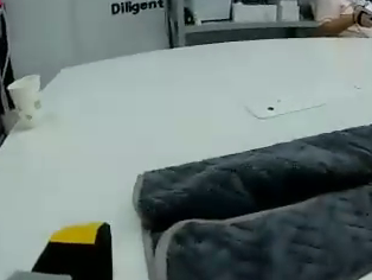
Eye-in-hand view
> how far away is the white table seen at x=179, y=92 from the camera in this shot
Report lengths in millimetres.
Its depth is about 490 millimetres.
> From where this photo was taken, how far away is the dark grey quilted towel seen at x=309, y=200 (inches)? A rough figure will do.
Maybe 8 inches.
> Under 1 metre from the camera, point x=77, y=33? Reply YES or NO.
NO
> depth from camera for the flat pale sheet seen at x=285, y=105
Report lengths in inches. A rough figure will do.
It's about 15 inches away.
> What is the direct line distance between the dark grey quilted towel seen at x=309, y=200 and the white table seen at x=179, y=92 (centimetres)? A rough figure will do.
Estimated: 35 centimetres.
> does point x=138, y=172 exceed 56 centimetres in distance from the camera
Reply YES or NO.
NO
